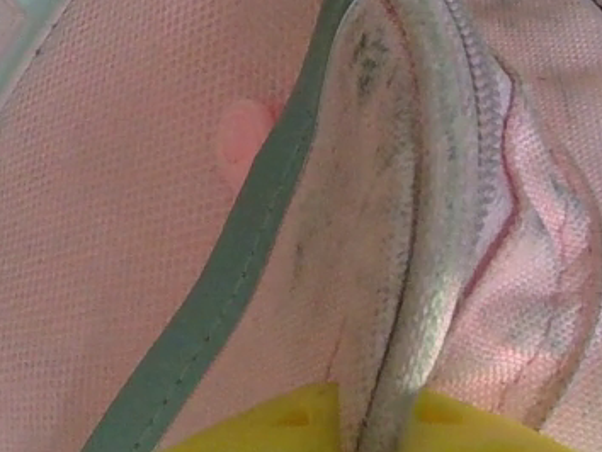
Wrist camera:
Tell me how far into the scene the surface at (502, 184) sits, measured from the camera. I need it in metres. A rough figure will do.
about 0.09 m
Give the depth of the surface at (441, 427) relative to the camera. I need it in metres. A rough figure will do.
about 0.08 m
What's the camera depth reading for the surface at (439, 437) in metres? A rough figure will do.
about 0.08 m
Find the distance between the surface at (342, 384) and the camera. I need it in metres. A rough figure will do.
about 0.08 m
How far does the camera sit from the surface at (512, 45) in metres? A rough figure will do.
about 0.10 m
